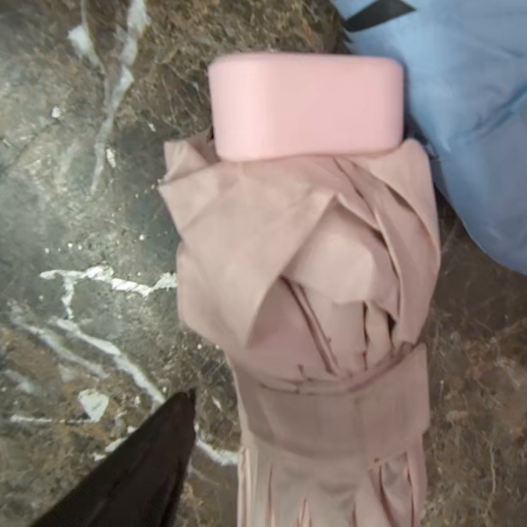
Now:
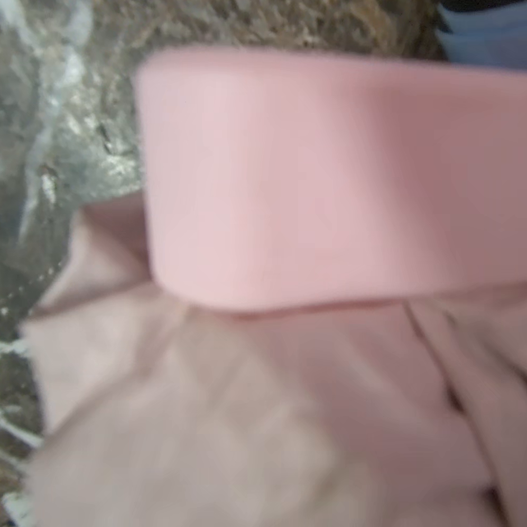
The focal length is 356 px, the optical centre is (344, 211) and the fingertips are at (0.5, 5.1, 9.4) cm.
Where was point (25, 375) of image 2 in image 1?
[94, 294]
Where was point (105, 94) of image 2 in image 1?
[147, 93]
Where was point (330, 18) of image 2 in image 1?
[283, 37]
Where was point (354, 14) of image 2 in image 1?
[297, 34]
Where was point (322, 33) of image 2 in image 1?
[279, 46]
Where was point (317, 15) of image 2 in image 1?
[275, 36]
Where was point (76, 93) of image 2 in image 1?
[128, 94]
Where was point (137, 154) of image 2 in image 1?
[168, 128]
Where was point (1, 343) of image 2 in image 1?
[78, 272]
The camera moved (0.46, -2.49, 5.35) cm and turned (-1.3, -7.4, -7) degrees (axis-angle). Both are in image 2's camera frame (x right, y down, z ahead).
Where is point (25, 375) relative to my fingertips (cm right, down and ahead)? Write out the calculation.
In image 1: (94, 294)
Lens distortion: small
With the camera's turn undone = (94, 294) rotated by (1.3, 7.4, 7) degrees = (151, 254)
Shift in x = 151 - 25 = 126 px
Pixels from centre = 151 - 344 = -193 px
Depth = (focal length * move right - pixels from centre * move ahead) / shift = (356 * 0.46 - (-193) * 5.35) / 126 = (163.76 - (-1032.55)) / 126 = 1196.31 / 126 = 9.5 cm
Right of the camera ≈ -8.6 cm
Down from the camera ≈ 4.1 cm
Offset = (right, down, depth) - fingertips = (-8.6, 4.1, 9.5) - (0.5, 5.1, 9.4) = (-9.1, -1.0, 0.1) cm
Is that point where the fingertips would close? no
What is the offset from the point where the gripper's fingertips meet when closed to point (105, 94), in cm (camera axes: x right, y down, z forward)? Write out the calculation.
In image 1: (147, 93)
Lens distortion: small
With the camera's turn undone = (147, 93) rotated by (1.3, 7.4, 7) degrees = (217, 72)
Shift in x = 217 - 105 = 112 px
Pixels from centre = 217 - 344 = -127 px
Depth = (focal length * move right - pixels from centre * move ahead) / shift = (356 * 0.46 - (-127) * 5.35) / 112 = (163.76 - (-679.45)) / 112 = 843.21 / 112 = 7.5 cm
Right of the camera ≈ -5.1 cm
Down from the camera ≈ -2.3 cm
Offset = (right, down, depth) - fingertips = (-5.1, -2.3, 7.5) - (0.5, 5.1, 9.4) = (-5.6, -7.4, -1.9) cm
Is that point where the fingertips would close? no
